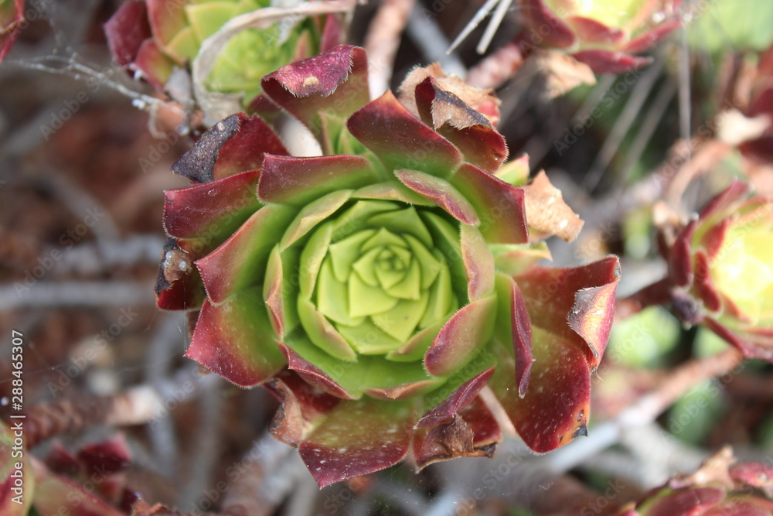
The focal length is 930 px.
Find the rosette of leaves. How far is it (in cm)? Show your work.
Pixel: (382, 275)
Edge pixels: (193, 148), (586, 411)
Apparent size = √((586 - 193)² + (411 - 148)²) = 473 px
Physical size ≈ 9.3 cm
Depth = focal length × physical size / apparent size = 930 × 9.3 / 473 = 18.3 cm
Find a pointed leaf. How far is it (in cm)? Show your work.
Pixel: (547, 394)
Edge pixels: (544, 451), (550, 333)
Apparent size = √((550 - 544)² + (451 - 333)²) = 118 px
Physical size ≈ 2.3 cm
Depth = focal length × physical size / apparent size = 930 × 2.3 / 118 = 18.1 cm
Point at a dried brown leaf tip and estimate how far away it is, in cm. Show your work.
Pixel: (452, 88)
Edge pixels: (403, 80), (498, 110)
Apparent size = √((498 - 403)² + (110 - 80)²) = 100 px
Physical size ≈ 2.0 cm
Depth = focal length × physical size / apparent size = 930 × 2.0 / 100 = 18.6 cm
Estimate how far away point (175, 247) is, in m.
0.18
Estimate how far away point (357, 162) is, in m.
0.18
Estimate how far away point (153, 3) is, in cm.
21.2
